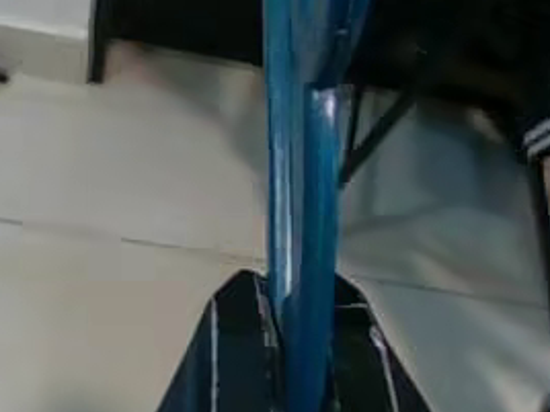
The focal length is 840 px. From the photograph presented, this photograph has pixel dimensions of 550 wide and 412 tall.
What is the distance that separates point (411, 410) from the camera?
0.08m

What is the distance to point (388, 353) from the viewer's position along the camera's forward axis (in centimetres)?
8.3

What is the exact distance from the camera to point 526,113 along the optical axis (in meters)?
1.00

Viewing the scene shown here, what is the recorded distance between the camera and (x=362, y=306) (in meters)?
0.09

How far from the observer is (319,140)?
0.261 feet

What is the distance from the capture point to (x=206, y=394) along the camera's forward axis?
0.248 feet

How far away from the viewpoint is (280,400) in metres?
0.08

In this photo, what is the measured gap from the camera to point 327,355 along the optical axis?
0.08 metres
